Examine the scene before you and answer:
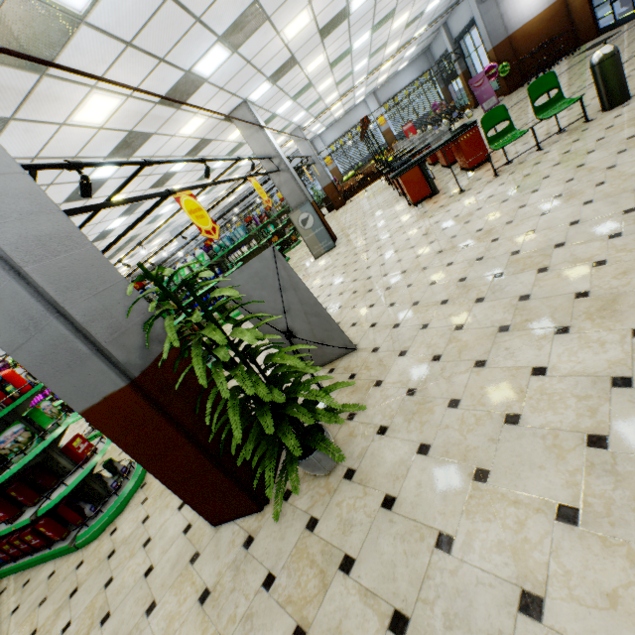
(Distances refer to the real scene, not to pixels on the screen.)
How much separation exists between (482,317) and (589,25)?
1931 cm

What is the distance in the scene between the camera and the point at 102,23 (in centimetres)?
406

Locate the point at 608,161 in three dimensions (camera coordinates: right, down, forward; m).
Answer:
(3.82, -2.05, 4.16)

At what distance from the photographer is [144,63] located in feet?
17.1

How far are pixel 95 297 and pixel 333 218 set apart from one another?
1583 centimetres

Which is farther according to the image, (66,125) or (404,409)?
(66,125)

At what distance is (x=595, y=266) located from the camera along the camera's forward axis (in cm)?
276

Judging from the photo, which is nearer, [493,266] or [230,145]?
[493,266]

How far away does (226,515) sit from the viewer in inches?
112

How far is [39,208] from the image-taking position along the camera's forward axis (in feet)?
7.36

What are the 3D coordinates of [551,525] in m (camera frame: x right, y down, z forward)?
(1.13, 1.01, 1.54)

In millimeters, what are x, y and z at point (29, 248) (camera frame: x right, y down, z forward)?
(-1865, -446, 2055)

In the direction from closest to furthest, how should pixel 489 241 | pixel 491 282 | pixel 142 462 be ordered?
pixel 142 462 < pixel 491 282 < pixel 489 241

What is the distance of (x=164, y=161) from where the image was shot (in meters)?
4.46

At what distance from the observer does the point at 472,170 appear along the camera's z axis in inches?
304

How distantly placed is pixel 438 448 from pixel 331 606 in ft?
3.73

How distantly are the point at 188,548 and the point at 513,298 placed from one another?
385 cm

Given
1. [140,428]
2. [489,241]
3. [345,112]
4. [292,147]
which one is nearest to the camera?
[140,428]

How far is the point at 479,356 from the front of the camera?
2.71 meters

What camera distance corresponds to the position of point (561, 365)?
219 centimetres

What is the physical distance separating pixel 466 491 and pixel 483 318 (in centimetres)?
172

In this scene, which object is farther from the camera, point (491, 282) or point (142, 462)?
point (491, 282)

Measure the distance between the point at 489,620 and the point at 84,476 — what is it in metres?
5.05
